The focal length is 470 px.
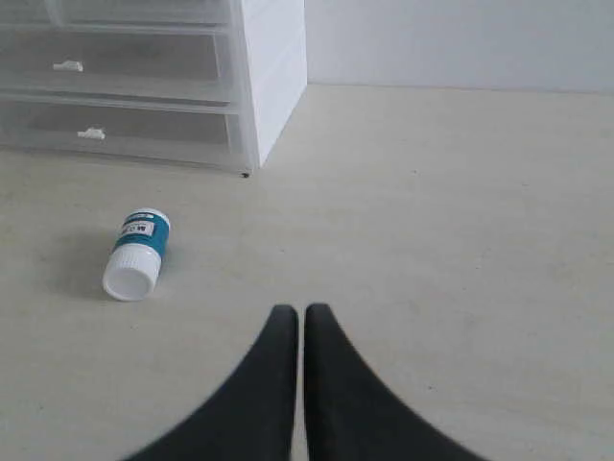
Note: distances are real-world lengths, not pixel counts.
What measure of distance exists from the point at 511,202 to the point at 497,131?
0.469 feet

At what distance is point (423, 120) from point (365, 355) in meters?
0.35

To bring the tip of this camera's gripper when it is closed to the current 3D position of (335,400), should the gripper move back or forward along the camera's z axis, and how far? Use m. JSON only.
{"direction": "back", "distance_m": 0.045}

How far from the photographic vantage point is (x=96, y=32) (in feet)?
1.45

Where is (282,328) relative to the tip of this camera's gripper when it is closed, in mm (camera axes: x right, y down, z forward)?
(-4, -7, -20)

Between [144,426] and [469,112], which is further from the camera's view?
[469,112]

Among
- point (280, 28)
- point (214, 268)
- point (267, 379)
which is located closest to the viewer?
point (267, 379)

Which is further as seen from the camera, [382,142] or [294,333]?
[382,142]

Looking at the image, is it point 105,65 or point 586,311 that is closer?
point 586,311

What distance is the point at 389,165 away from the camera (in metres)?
0.50

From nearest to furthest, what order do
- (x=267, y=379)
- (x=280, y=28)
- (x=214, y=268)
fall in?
1. (x=267, y=379)
2. (x=214, y=268)
3. (x=280, y=28)

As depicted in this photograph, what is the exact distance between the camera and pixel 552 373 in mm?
292

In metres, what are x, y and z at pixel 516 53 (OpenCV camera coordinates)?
(0.264, -0.196, 0.597)

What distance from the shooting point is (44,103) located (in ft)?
1.64

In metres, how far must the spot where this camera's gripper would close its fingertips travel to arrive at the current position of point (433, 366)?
0.21

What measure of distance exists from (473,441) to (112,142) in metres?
0.44

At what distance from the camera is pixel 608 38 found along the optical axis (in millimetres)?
566

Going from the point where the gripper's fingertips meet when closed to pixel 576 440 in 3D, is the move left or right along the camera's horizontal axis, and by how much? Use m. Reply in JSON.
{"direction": "right", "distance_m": 0.147}

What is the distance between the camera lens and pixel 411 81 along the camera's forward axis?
64.9 cm

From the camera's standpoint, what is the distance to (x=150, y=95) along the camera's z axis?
18.54 inches

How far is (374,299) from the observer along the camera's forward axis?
346 millimetres

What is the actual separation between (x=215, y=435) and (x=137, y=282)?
30.3cm

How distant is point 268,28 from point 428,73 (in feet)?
0.84

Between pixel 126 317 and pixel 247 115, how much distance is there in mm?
222

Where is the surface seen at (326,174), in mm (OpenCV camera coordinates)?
(22, -37, 489)

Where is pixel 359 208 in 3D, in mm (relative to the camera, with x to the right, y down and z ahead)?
(50, -1, 437)

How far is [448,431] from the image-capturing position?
265 mm
